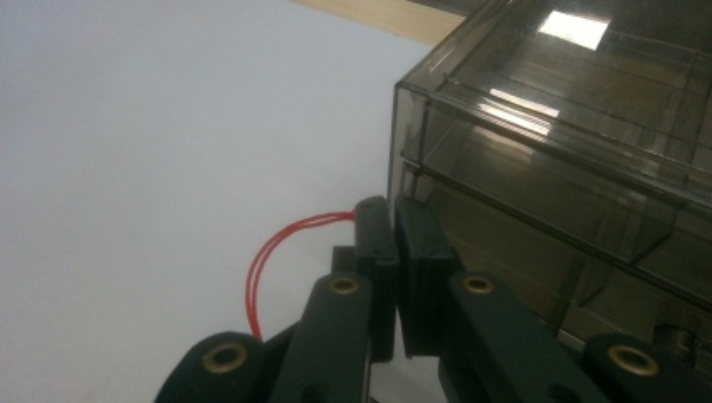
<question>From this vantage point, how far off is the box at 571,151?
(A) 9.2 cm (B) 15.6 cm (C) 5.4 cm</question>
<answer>A</answer>
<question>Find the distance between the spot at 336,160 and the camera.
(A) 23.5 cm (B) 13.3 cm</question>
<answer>A</answer>
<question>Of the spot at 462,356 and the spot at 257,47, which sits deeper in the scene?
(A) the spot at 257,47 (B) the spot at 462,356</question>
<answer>A</answer>
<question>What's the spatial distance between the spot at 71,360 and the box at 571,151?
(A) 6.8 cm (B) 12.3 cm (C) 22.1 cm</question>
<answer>C</answer>
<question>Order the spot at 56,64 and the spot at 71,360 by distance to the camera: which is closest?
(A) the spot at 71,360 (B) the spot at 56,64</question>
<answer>A</answer>
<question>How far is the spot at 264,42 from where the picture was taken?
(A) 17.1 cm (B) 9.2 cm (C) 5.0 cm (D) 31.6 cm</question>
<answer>D</answer>
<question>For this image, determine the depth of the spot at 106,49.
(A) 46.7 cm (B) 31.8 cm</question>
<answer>B</answer>
